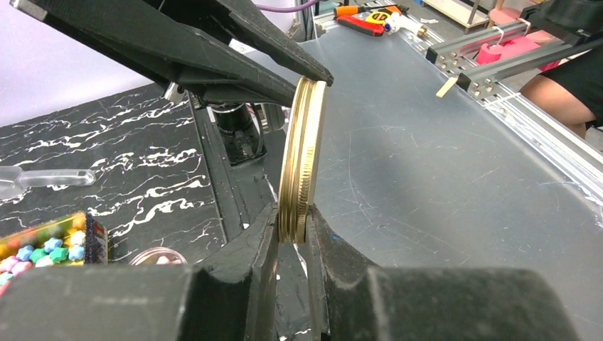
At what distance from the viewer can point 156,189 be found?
0.54 metres

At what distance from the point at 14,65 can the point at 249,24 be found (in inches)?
29.89

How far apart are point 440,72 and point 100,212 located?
0.73 m

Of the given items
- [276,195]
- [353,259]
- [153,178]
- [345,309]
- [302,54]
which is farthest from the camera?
[153,178]

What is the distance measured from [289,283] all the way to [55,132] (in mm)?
608

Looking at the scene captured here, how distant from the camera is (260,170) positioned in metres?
0.54

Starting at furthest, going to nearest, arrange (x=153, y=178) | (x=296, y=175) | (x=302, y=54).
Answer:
(x=153, y=178), (x=302, y=54), (x=296, y=175)

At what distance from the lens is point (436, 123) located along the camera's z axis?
0.58 meters

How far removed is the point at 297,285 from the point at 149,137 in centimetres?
42.4

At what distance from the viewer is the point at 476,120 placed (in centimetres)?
57.5

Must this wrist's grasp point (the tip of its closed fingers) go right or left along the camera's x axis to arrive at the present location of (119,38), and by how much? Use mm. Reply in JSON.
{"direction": "left", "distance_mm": 69}

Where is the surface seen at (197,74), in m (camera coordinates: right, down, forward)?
(-0.047, -0.047, 0.147)

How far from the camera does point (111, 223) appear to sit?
1.641ft

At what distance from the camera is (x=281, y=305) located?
1.326ft

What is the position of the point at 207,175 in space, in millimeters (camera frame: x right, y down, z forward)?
(-156, 4, 546)

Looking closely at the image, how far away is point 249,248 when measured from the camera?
0.292 feet

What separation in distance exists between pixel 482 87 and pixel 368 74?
23.2 centimetres

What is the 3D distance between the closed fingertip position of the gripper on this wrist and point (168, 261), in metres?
0.33

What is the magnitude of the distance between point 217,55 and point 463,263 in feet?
1.37

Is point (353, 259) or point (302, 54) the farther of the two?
point (302, 54)

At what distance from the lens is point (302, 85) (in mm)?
131

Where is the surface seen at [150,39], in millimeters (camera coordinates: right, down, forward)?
(-61, -56, 128)

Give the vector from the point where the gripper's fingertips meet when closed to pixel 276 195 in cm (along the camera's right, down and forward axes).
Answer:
(-3.0, 1.9, 35.5)

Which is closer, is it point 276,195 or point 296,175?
point 296,175

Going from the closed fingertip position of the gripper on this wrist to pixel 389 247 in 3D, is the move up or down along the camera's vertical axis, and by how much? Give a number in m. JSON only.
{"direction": "down", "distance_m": 0.088}

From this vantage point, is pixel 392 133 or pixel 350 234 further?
pixel 392 133

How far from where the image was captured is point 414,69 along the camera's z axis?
2.246ft
